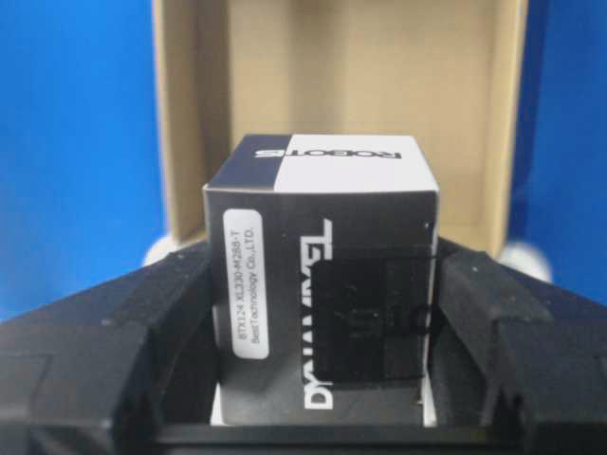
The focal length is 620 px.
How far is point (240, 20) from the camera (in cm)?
43.6
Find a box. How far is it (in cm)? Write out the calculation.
Location: (429, 70)
Edge pixels: (159, 127), (514, 127)
Size in pixels = 514 - 159 = 355 px
Actual size ≈ 22.2 cm
Distance from the camera = focal length · actual size / size in pixels = 620 · 22.2 / 355 = 38.8 cm
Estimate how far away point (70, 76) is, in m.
0.466
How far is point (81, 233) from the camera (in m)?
0.505
